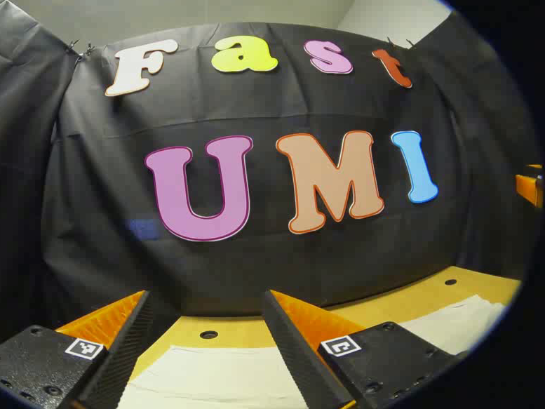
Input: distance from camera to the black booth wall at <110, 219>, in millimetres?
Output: 513 mm
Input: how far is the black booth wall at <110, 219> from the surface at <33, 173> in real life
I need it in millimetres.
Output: 324 mm
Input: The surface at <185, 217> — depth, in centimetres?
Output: 55.7 cm
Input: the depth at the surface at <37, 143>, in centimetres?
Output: 37.9 cm
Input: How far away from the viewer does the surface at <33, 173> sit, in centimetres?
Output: 37.6 cm
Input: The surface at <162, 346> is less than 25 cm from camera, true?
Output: no
